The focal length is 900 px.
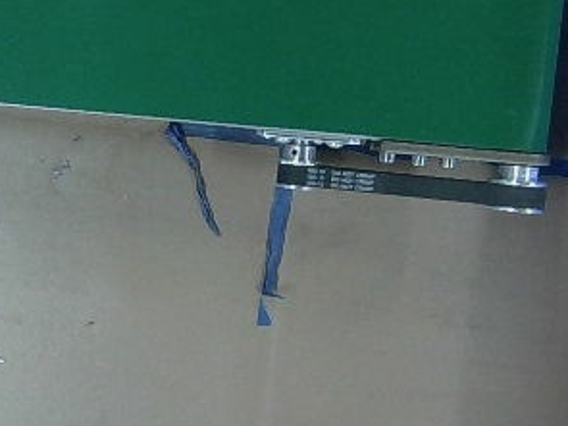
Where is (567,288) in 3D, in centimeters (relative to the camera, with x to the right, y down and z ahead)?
(15.3, 4.1, 49.6)

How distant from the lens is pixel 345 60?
15.90 inches

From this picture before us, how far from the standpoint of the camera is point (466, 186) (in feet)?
1.370

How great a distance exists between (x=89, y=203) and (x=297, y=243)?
0.369 feet

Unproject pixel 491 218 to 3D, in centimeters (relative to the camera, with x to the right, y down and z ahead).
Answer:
(11.2, 0.3, 48.8)

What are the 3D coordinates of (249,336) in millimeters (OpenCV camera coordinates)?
(-19, 66, 482)

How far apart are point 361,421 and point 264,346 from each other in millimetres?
67

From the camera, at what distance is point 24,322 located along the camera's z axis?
0.470 metres

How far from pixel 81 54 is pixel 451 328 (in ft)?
0.802

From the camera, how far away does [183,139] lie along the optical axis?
0.469m

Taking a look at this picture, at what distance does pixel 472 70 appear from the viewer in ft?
1.343

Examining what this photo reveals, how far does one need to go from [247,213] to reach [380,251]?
7.4 cm

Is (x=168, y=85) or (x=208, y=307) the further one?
(x=208, y=307)

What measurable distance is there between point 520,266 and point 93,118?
0.795 feet

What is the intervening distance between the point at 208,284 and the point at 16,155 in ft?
0.400

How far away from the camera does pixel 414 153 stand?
1.338 feet

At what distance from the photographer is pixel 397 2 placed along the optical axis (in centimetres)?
40.5

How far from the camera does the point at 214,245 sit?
47.6 centimetres

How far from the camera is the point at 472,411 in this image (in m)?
0.497

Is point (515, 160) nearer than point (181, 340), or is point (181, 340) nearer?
point (515, 160)

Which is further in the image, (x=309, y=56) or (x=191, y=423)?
(x=191, y=423)
